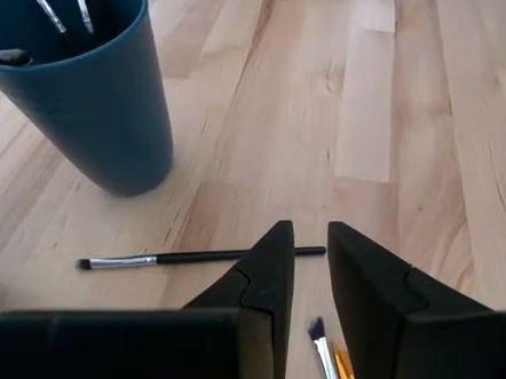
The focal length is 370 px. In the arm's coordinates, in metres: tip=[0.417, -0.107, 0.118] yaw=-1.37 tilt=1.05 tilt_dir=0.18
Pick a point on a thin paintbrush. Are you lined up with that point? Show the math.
Thin paintbrush: pixel (316, 251)
Spot straight below the gripper: (291, 354)
Error right in the picture ≈ 0.017 m
Error up in the picture ≈ 0.060 m
Picture right, in the arm's axes = (cos(yaw), sin(yaw)) = (cos(-1.37), sin(-1.37)) = (0.199, -0.980)
Picture up, in the arm's axes = (-sin(yaw), cos(yaw)) = (0.980, 0.199)
Move = error right × picture right + error up × picture up = 0.017 × (0.199, -0.980) + 0.060 × (0.980, 0.199) = (0.062, -0.005) m
Goal = tip + move = (0.417, -0.107) + (0.062, -0.005) = (0.479, -0.112) m
Length of the move = √(0.062² + (-0.005)²) = 0.062 m
Lined up (within 0.02 m)? 0.062 ≥ 0.02, so no
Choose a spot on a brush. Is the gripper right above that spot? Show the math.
Brush: pixel (316, 329)
Spot straight below the gripper: (291, 354)
Error right in the picture ≈ 0.014 m
Error up in the picture ≈ 0.013 m
Picture right, in the arm's axes = (cos(yaw), sin(yaw)) = (cos(-1.37), sin(-1.37)) = (0.199, -0.980)
Picture up, in the arm's axes = (-sin(yaw), cos(yaw)) = (0.980, 0.199)
Move = error right × picture right + error up × picture up = 0.014 × (0.199, -0.980) + 0.013 × (0.980, 0.199) = (0.016, -0.011) m
Goal = tip + move = (0.417, -0.107) + (0.016, -0.011) = (0.433, -0.118) m
Length of the move = √(0.016² + (-0.011)²) = 0.019 m
Lined up (within 0.02 m)? 0.019 < 0.02, so yes
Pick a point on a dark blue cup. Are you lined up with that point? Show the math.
Dark blue cup: pixel (89, 97)
Spot straight below the gripper: (291, 354)
Error right in the picture ≈ -0.101 m
Error up in the picture ≈ 0.089 m
Picture right, in the arm's axes = (cos(yaw), sin(yaw)) = (cos(-1.37), sin(-1.37)) = (0.199, -0.980)
Picture up, in the arm's axes = (-sin(yaw), cos(yaw)) = (0.980, 0.199)
Move = error right × picture right + error up × picture up = -0.101 × (0.199, -0.980) + 0.089 × (0.980, 0.199) = (0.067, 0.117) m
Goal = tip + move = (0.417, -0.107) + (0.067, 0.117) = (0.484, 0.010) m
Length of the move = √(0.067² + 0.117²) = 0.135 m
Lined up (within 0.02 m)? 0.135 ≥ 0.02, so no
